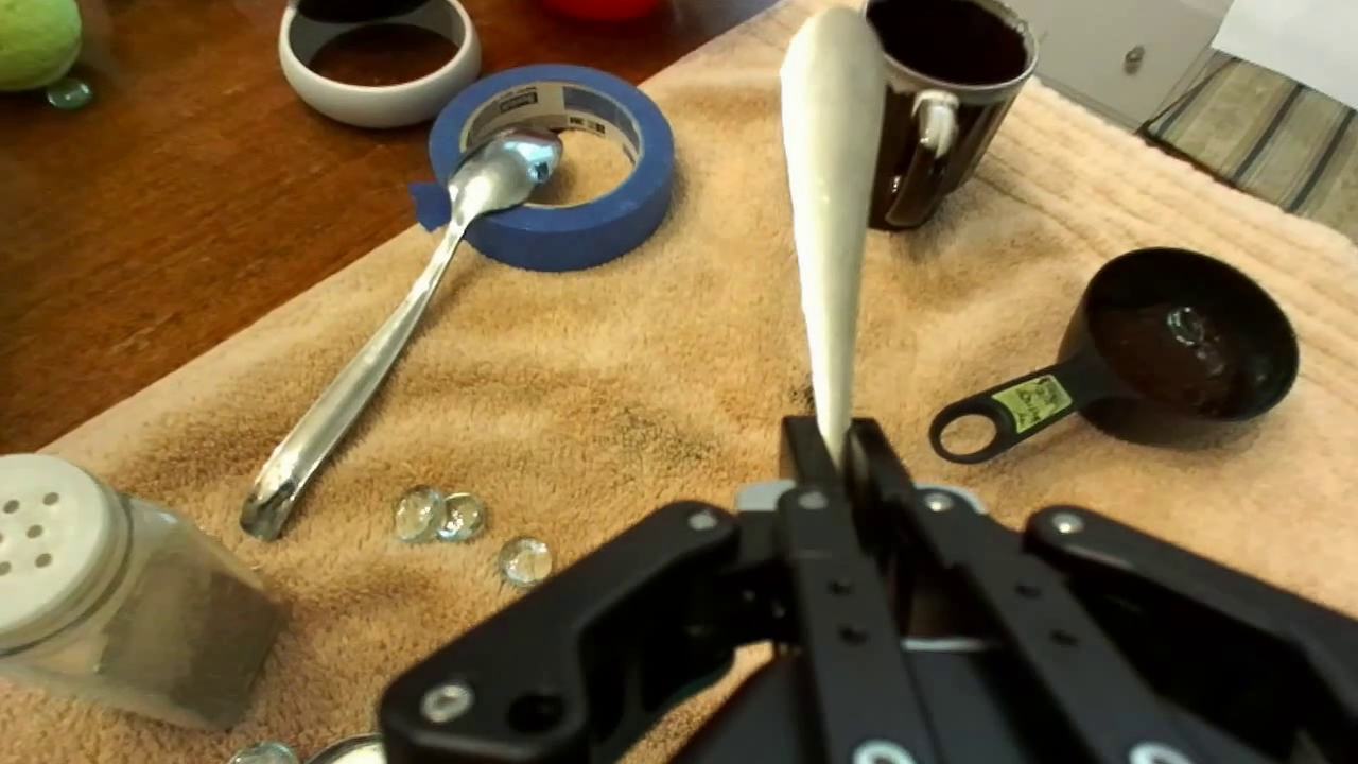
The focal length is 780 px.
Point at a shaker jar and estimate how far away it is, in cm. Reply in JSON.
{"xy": [179, 626], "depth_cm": 19.6}
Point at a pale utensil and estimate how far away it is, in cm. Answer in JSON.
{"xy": [833, 179], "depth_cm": 17.4}
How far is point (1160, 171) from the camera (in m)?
0.424
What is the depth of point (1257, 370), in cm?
32.8
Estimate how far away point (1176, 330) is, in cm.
34.5
